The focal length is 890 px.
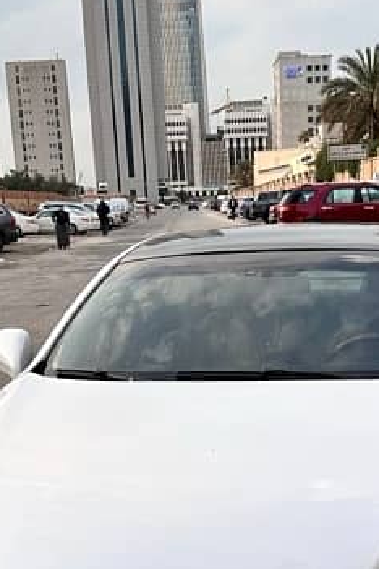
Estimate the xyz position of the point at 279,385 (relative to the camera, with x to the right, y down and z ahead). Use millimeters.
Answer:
(300, 336, 2949)

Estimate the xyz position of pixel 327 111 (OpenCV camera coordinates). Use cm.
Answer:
(837, -1039, 5426)

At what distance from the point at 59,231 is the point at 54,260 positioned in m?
5.78

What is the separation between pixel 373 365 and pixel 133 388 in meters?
0.84

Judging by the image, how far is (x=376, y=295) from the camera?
3509mm

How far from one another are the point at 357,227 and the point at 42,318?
29.4 feet

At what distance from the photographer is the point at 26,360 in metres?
3.81

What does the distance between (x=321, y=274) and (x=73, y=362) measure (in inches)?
42.0

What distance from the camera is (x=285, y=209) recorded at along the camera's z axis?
26.9m

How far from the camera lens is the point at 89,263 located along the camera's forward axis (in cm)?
2409

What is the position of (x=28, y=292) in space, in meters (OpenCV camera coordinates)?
(-3.02, 0.17, 16.99)

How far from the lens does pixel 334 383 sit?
294 cm

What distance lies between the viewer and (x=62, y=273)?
21436 mm

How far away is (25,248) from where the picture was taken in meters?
34.0

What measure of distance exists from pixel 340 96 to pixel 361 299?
2019 inches

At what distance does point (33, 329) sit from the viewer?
11644 millimetres

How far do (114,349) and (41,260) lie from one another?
23.8 meters

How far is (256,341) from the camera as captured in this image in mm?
3342
